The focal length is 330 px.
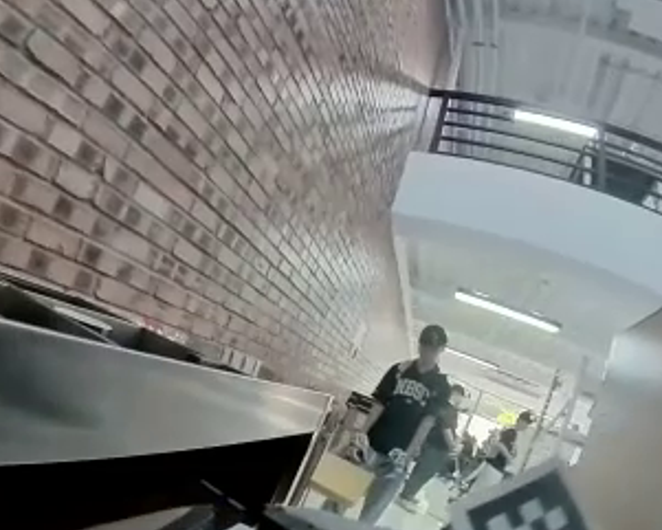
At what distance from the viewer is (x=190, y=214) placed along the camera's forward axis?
0.860m

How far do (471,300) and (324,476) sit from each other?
3.163 metres

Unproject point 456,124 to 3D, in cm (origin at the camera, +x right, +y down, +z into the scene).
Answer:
(114.9, -128.4, 311.0)

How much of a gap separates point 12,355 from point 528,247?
2860 mm

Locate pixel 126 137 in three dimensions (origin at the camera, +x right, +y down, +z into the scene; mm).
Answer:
(-419, -303, 641)

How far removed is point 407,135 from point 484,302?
6.845 feet

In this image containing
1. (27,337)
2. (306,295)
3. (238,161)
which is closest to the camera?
(27,337)

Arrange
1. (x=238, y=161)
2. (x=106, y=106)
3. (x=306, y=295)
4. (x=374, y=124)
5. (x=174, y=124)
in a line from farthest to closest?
(x=374, y=124), (x=306, y=295), (x=238, y=161), (x=174, y=124), (x=106, y=106)

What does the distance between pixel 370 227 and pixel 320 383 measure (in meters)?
1.133

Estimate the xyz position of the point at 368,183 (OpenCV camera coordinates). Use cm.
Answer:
(23.2, -49.6, 213.7)

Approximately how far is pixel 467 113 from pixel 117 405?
3617 millimetres

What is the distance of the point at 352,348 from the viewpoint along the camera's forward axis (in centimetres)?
281.0

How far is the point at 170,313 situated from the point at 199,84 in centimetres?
62.0

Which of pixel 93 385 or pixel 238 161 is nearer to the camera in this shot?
pixel 93 385

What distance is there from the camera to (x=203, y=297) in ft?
3.164

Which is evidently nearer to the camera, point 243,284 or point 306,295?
point 243,284

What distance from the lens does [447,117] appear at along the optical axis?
10.444 feet

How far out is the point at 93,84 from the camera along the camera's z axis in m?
0.546

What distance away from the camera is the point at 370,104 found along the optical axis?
6.305 ft

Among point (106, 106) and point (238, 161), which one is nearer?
point (106, 106)

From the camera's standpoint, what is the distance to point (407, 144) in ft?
9.304

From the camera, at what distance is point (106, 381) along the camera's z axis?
0.498 feet

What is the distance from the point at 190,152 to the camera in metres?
0.821
